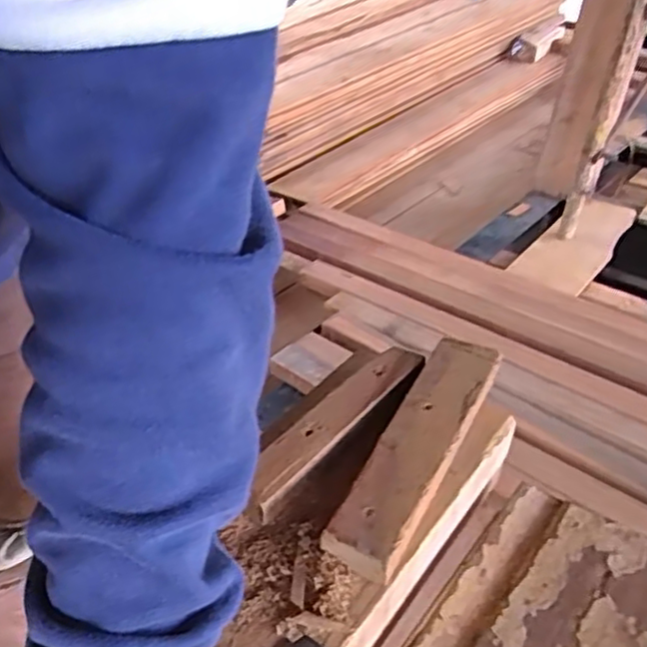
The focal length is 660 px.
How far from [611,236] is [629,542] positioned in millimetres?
1736

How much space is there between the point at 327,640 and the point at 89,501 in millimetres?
181

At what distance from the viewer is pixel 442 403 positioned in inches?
17.98

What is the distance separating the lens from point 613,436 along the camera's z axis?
131.7 centimetres

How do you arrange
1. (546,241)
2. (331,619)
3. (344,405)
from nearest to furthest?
1. (331,619)
2. (344,405)
3. (546,241)

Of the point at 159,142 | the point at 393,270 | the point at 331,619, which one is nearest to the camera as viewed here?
the point at 159,142

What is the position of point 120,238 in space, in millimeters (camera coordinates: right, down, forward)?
(-62, -26, 199)

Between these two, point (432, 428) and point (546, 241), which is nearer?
point (432, 428)

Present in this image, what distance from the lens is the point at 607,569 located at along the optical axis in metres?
0.423

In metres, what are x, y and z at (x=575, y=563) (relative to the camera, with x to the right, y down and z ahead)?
(0.162, 0.156, 0.428)

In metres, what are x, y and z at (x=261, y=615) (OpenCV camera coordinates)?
(-0.035, 0.164, 0.350)

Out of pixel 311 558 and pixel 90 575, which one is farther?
pixel 311 558

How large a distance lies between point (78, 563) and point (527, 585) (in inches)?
11.80

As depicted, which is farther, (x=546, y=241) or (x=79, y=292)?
(x=546, y=241)

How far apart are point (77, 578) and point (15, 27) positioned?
18.6 centimetres

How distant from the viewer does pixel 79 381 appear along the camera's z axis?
21.0cm

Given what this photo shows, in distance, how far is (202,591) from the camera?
251 millimetres

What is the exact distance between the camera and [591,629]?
39.0 centimetres

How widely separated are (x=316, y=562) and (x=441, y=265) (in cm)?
150.3

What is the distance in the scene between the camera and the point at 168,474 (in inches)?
9.04

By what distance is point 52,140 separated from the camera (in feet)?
0.644

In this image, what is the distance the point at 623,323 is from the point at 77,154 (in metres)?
1.631

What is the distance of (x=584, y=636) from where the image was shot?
15.21 inches
